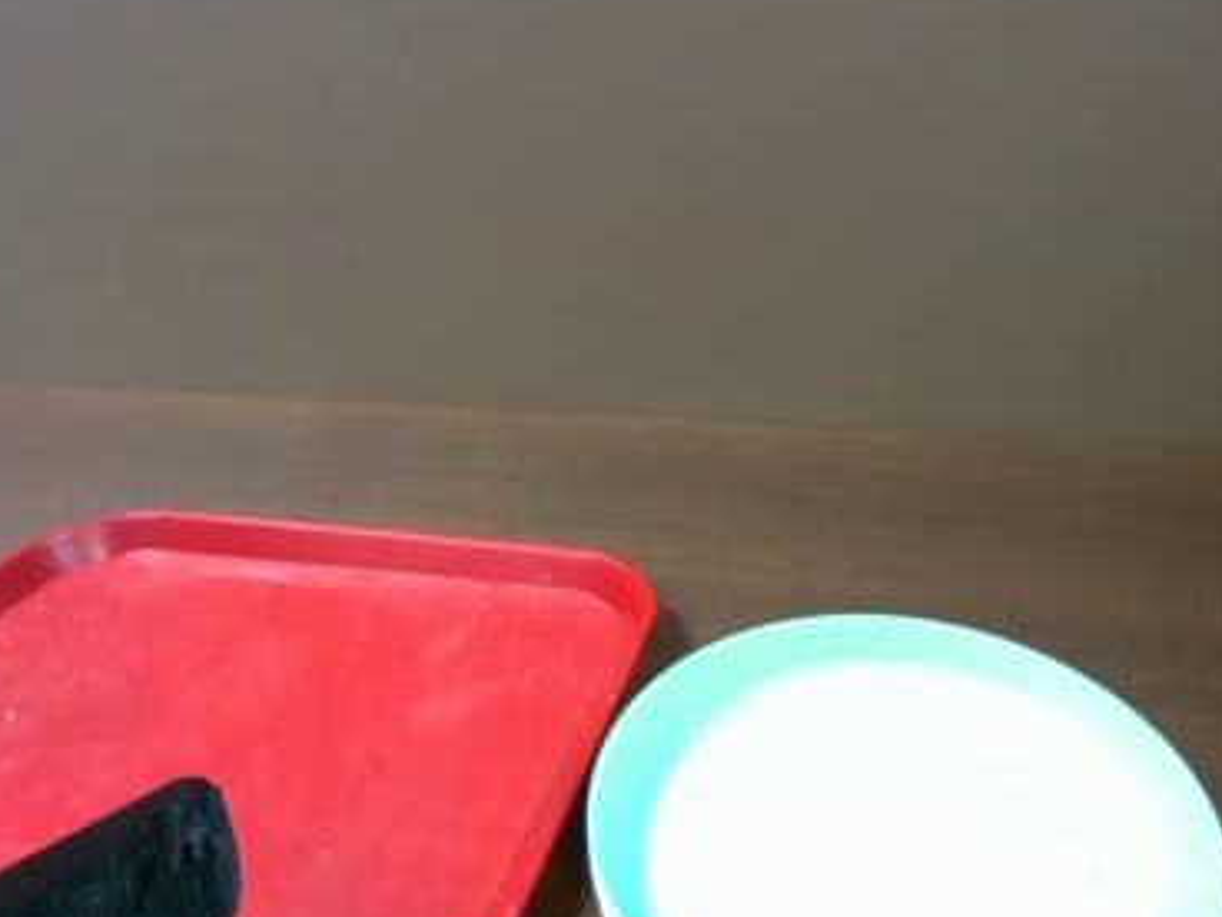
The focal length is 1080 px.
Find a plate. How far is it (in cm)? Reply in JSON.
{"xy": [908, 845], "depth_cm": 32.6}
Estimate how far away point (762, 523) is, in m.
0.523
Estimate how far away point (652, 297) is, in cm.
62.1
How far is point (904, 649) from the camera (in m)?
0.389
